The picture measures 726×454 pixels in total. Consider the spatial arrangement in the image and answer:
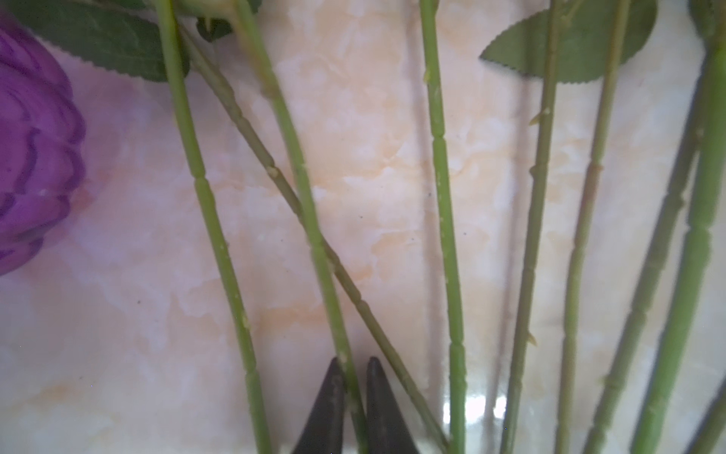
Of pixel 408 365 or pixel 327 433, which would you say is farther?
pixel 408 365

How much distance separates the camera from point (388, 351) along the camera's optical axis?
0.098 m

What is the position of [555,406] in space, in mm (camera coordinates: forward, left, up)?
(96, -77, -63)

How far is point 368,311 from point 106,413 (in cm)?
11.0

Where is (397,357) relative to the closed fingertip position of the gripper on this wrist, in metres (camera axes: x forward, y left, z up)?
(0.004, -0.018, 0.004)

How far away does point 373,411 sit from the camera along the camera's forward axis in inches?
2.76

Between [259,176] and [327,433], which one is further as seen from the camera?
[259,176]

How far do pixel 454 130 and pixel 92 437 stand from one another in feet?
0.597

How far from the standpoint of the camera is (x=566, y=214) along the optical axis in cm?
9.8

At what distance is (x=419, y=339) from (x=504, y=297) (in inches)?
1.42

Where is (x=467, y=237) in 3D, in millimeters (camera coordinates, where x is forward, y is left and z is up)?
(99, -44, -4)

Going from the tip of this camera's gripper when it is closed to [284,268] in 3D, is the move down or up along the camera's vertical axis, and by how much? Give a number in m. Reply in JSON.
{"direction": "up", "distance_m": 0.036}

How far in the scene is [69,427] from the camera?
0.100 meters

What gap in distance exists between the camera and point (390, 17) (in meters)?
0.102

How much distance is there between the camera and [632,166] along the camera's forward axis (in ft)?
0.322

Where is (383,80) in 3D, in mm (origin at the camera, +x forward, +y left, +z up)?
(101, -12, 55)

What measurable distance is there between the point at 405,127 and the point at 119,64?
101 mm

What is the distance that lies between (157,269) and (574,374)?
0.166m

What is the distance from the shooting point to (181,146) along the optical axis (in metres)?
0.102

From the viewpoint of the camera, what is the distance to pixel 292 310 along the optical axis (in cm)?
9.9

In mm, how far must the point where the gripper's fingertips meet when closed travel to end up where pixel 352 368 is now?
2

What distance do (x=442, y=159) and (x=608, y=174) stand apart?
0.064 m

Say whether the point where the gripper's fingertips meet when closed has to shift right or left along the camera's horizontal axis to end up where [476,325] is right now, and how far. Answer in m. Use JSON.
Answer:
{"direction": "right", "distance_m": 0.048}

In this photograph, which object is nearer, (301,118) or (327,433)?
(327,433)

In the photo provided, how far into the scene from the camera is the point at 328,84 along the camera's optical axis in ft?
0.334
